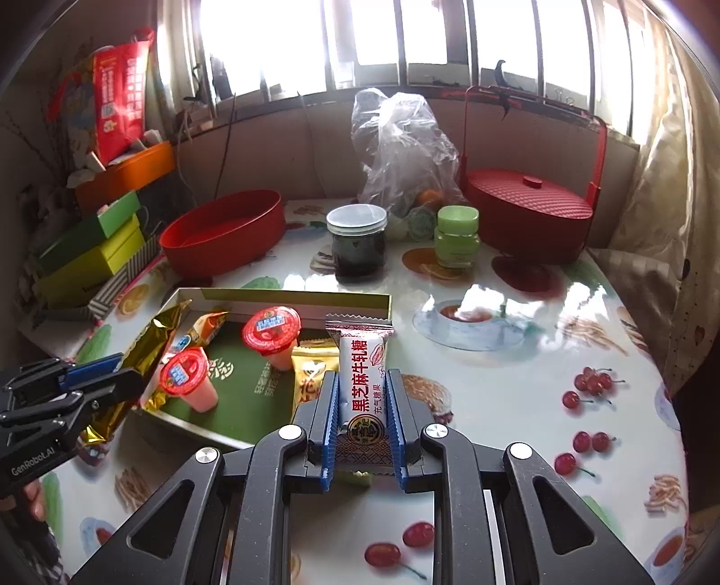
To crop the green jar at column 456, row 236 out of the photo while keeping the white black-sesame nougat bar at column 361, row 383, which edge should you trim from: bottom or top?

top

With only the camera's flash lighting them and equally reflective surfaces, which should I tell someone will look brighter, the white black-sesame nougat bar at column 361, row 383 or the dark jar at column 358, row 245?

the white black-sesame nougat bar

